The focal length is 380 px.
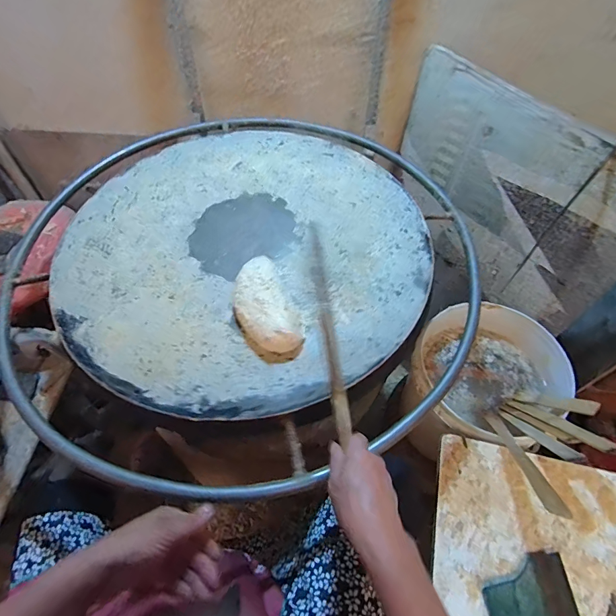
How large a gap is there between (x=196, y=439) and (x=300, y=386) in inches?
17.23

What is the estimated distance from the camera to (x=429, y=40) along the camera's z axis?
86.6 cm

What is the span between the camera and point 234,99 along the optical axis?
995mm

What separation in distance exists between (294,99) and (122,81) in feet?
1.51

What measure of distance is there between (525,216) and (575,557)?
64.4cm

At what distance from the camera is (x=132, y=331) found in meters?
0.57

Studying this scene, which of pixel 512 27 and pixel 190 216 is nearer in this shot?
pixel 190 216

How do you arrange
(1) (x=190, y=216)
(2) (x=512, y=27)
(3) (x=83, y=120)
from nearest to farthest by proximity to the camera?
(1) (x=190, y=216) → (2) (x=512, y=27) → (3) (x=83, y=120)

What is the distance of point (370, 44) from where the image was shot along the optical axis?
2.851ft

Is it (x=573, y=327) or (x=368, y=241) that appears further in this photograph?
(x=573, y=327)

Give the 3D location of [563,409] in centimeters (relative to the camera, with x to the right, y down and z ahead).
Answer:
(45.7, 18.1, 68.0)

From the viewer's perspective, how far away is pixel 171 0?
79.7 cm

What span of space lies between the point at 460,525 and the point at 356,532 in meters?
0.31

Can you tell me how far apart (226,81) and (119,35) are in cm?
27.1

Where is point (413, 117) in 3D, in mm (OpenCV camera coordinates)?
(264, -475, 968)

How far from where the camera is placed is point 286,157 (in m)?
0.80

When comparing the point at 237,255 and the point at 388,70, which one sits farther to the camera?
the point at 388,70

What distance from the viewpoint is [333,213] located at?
709 mm

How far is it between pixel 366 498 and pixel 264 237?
1.481 ft

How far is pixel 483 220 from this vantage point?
94.0 cm

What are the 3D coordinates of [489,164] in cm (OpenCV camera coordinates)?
(40.7, -32.1, 86.5)

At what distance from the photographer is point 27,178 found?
47.11 inches

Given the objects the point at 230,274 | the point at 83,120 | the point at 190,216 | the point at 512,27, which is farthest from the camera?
the point at 83,120
